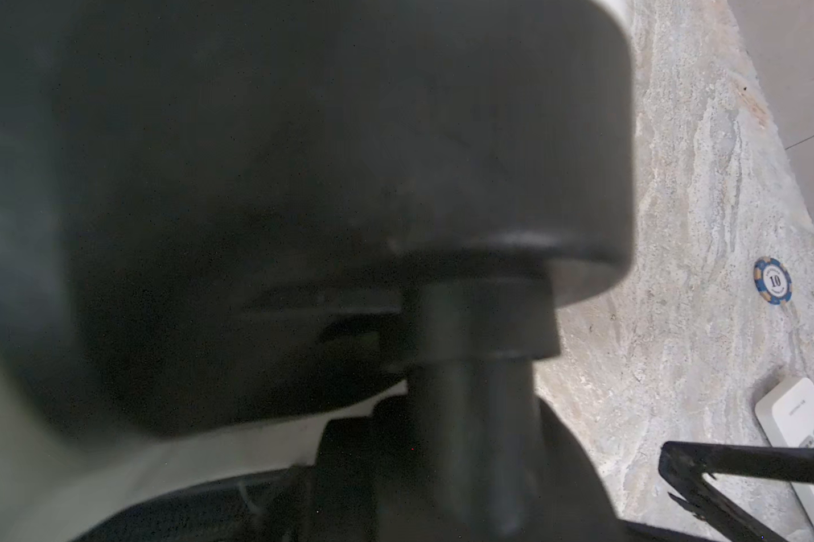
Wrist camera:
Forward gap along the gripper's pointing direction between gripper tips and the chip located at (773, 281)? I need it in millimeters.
About 238 mm

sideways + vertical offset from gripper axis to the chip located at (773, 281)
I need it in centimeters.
Right: 32.8 cm, down: 8.0 cm

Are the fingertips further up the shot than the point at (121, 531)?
Yes

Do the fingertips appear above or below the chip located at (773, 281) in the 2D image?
Below

